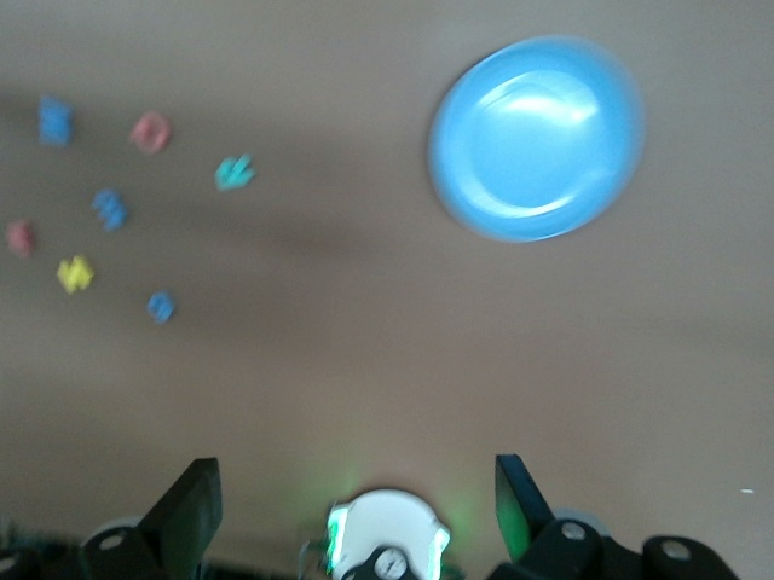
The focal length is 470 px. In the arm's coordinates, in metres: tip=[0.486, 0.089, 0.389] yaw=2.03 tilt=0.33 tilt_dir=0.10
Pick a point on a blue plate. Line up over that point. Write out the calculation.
Blue plate: at (538, 133)
Where the gripper would land: (417, 200)
Gap right in the picture ≈ 0.126 m
Gap up in the picture ≈ 0.072 m
Picture right, in the arm's axes = (cos(yaw), sin(yaw)) = (cos(2.03), sin(2.03)) = (-0.443, 0.896)
Picture up, in the arm's axes = (-sin(yaw), cos(yaw)) = (-0.896, -0.443)
Move = gap right × picture right + gap up × picture up = 0.126 × (-0.443, 0.896) + 0.072 × (-0.896, -0.443) = (-0.120, 0.081) m
New position = tip + move = (0.486, 0.089) + (-0.120, 0.081) = (0.366, 0.170) m
Length of the move = √((-0.120)² + 0.081²) = 0.145 m
Lined up to begin with (within 0.02 m)? 0.145 ≥ 0.02, so no
